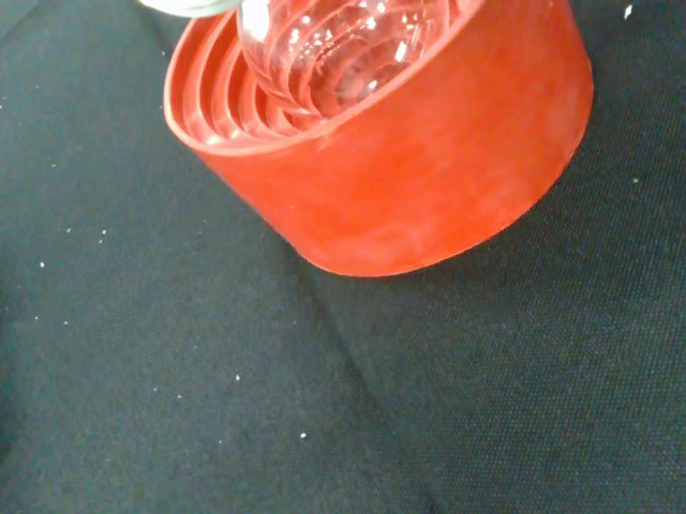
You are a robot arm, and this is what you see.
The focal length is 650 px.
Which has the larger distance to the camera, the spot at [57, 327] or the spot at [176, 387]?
the spot at [57, 327]
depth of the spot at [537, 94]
13.7 cm
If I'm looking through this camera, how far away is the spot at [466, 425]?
13.3 cm
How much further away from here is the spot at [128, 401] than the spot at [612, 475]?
7.3 cm
